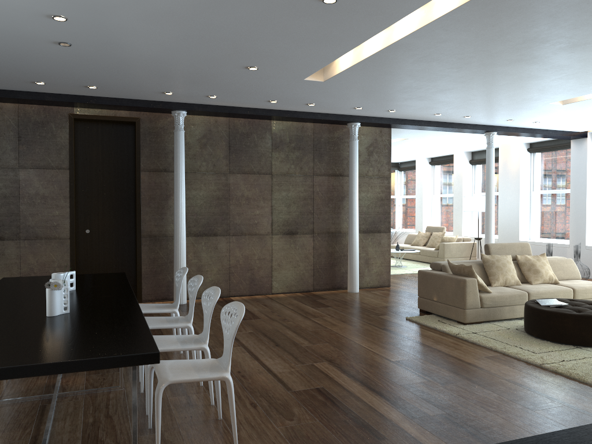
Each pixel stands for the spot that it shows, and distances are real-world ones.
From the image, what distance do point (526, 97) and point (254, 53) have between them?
13.8ft

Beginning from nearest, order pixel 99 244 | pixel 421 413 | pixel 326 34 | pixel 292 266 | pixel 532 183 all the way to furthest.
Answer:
pixel 421 413 → pixel 326 34 → pixel 99 244 → pixel 292 266 → pixel 532 183

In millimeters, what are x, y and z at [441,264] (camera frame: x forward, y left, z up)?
(7004, -1994, -580)

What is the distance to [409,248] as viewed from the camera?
13958 mm

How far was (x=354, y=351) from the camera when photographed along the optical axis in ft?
17.0

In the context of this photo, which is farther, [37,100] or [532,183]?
[532,183]

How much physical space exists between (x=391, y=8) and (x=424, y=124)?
5.31 meters

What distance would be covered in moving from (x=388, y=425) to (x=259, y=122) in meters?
5.95

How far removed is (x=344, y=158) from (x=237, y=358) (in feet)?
16.2

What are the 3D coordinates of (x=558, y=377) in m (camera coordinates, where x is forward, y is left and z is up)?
(4.38, -2.25, -1.33)

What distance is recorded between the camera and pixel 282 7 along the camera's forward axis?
3.95m

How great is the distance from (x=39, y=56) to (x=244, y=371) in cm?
377

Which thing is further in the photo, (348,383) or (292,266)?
(292,266)

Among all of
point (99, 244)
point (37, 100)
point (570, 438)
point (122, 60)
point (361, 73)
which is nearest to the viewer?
point (570, 438)

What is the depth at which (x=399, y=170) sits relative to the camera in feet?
57.5

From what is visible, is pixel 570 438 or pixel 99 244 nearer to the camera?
pixel 570 438

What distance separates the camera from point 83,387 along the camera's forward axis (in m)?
4.14

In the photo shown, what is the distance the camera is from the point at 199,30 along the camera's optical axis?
448 centimetres

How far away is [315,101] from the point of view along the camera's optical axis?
744cm

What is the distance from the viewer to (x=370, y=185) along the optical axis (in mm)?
9193

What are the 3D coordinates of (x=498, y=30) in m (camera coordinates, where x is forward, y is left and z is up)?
(4.47, -1.76, 1.67)

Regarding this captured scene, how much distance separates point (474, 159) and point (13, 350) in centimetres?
1331

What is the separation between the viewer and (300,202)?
343 inches
